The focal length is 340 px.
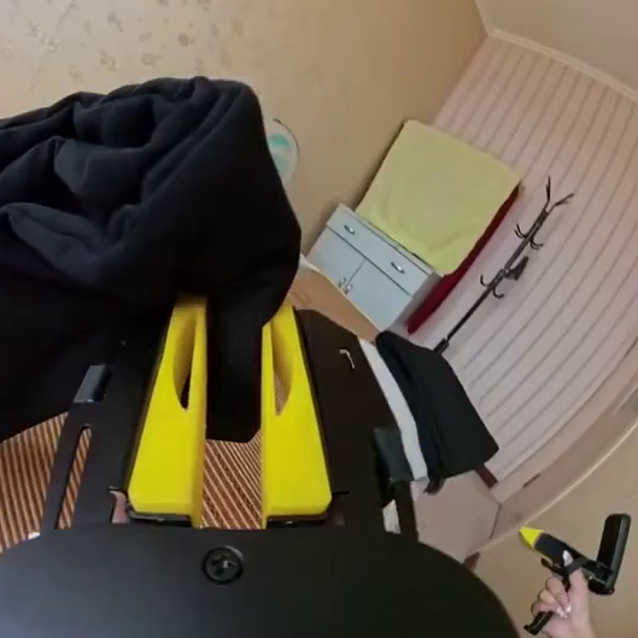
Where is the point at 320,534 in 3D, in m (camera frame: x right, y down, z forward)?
(0.002, 0.038, 0.054)

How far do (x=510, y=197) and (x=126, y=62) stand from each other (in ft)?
9.003

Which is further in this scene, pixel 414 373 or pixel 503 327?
pixel 503 327

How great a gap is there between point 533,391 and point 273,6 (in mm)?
3174

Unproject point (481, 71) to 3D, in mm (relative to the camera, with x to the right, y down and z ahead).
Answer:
(1724, -2299, 2634)

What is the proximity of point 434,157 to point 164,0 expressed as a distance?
2.244 meters

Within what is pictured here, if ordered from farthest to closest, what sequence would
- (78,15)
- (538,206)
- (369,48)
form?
(538,206)
(369,48)
(78,15)

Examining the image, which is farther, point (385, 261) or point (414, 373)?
point (385, 261)

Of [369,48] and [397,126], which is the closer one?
[369,48]

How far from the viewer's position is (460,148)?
246.6 centimetres

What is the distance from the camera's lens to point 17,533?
212mm

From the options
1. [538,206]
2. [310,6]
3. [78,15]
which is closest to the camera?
[78,15]

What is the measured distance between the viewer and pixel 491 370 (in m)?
2.672

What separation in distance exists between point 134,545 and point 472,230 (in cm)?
276.6

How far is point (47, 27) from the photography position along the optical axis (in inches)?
30.68

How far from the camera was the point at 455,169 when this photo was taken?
2.488 m

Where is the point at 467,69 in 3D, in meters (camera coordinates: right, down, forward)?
(1.615, -2.378, 2.715)

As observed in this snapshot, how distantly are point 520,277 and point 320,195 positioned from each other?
174.6cm

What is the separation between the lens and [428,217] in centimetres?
260.1

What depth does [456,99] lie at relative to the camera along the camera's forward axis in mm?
2794

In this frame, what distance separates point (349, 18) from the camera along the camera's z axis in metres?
1.706

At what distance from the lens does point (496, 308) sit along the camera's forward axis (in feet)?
8.708

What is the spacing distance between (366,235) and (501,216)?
1.129 metres
